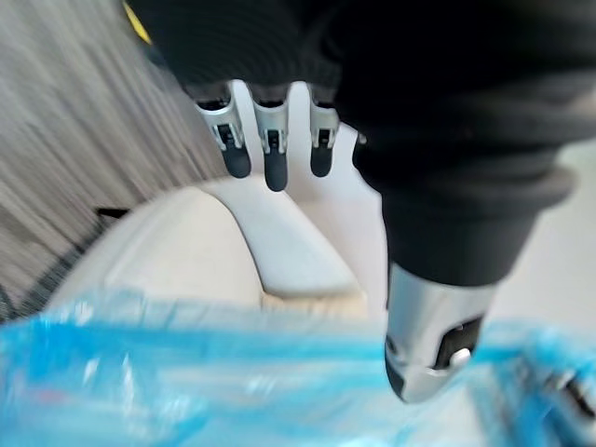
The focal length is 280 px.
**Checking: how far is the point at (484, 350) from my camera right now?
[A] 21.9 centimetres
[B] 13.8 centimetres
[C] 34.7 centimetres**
B

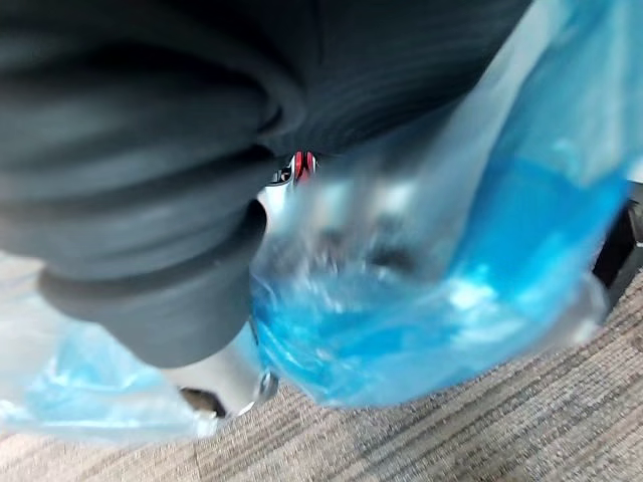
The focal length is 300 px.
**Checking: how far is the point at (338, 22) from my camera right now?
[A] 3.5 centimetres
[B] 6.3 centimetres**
B

